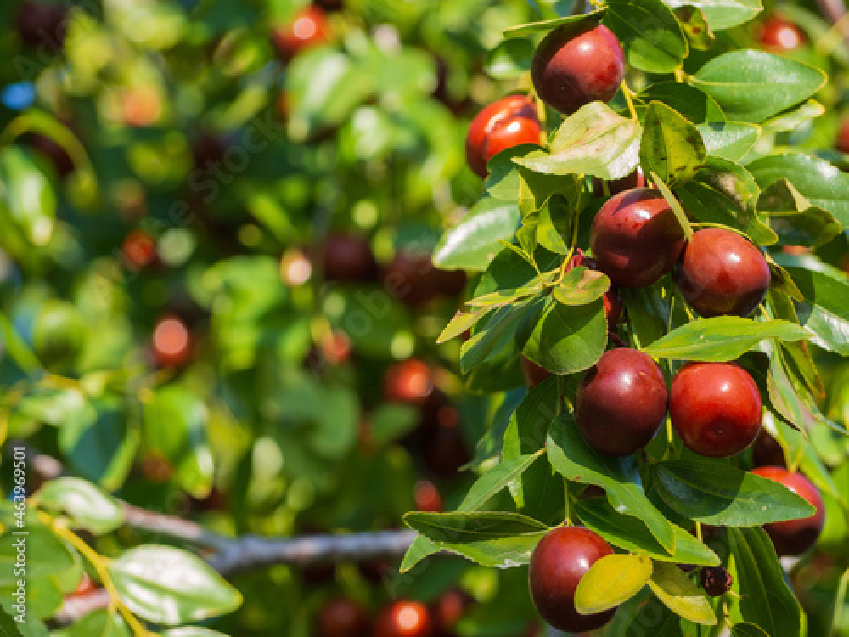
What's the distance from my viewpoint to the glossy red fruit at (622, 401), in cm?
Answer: About 34.3 cm
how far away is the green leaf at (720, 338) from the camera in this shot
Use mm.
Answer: About 339 mm
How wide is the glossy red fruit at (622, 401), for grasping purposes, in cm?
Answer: About 2.1 cm
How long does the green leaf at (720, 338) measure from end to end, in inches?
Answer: About 1.4 in
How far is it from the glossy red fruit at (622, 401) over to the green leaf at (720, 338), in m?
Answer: About 0.026 m
